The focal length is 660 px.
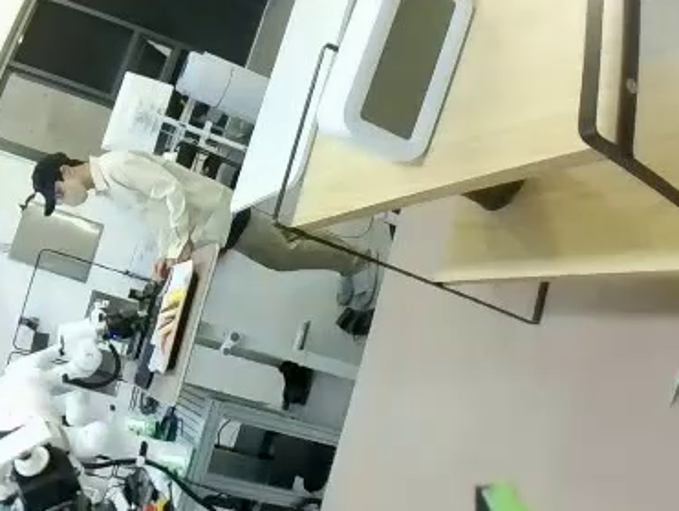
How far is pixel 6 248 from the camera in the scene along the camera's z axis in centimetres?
541.1

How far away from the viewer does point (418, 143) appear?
17.39 inches

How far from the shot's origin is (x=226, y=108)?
14.909 ft

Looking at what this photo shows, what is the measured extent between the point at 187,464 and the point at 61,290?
12.983 ft

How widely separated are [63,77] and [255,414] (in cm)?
459.7

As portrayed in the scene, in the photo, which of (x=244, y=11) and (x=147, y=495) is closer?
(x=147, y=495)

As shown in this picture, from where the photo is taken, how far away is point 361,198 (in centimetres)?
52.2

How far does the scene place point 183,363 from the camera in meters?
2.139

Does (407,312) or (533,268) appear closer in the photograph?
(533,268)

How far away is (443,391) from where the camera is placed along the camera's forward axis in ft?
2.952

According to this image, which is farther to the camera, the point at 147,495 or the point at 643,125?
the point at 147,495

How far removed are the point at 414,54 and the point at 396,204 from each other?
11.0 cm

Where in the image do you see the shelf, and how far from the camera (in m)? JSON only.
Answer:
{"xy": [549, 134], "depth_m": 0.335}

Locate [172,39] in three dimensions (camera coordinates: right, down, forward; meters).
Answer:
(-1.560, -2.105, 5.981)

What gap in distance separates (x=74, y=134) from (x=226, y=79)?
207.8cm

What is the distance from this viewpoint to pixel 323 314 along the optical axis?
128.99 inches

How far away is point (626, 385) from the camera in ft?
2.059

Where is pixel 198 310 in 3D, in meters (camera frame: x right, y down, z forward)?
(-0.475, 0.183, 2.184)
